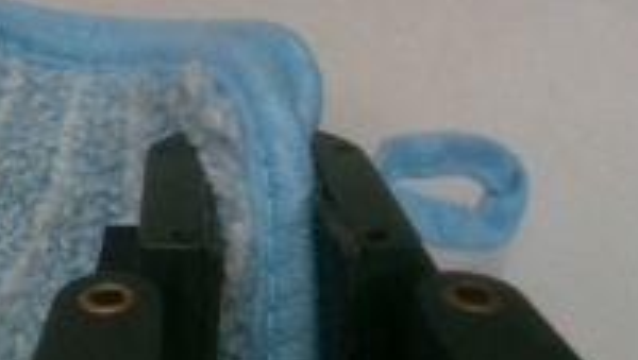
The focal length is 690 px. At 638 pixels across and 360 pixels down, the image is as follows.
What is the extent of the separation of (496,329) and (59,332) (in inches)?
1.61

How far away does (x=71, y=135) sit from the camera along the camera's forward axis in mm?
122

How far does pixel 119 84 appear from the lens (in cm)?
12.5

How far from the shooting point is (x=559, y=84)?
19.5 cm

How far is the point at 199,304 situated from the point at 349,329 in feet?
0.055

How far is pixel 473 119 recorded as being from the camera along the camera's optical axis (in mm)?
183

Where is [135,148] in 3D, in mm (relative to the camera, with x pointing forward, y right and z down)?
(119, -32, -6)

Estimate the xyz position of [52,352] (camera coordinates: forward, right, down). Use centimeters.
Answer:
(5.9, -2.4, 1.5)

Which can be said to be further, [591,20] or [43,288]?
[591,20]

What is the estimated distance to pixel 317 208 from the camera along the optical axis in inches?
3.55

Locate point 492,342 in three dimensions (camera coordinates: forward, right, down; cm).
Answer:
(6.8, 1.5, 1.5)

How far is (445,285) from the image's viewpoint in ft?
0.249

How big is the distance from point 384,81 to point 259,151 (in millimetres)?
93

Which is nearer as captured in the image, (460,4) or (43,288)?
(43,288)

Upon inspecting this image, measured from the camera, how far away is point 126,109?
0.123 meters

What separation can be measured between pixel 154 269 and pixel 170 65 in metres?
0.060

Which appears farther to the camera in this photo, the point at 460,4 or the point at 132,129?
the point at 460,4

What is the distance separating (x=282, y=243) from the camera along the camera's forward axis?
3.49 inches

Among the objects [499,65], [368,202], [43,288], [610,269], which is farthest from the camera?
[499,65]

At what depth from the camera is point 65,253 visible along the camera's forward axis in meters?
0.114

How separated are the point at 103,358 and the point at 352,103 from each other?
5.03 inches

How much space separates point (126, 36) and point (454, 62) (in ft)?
0.310

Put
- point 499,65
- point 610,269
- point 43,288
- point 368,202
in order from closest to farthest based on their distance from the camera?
point 368,202 → point 43,288 → point 610,269 → point 499,65
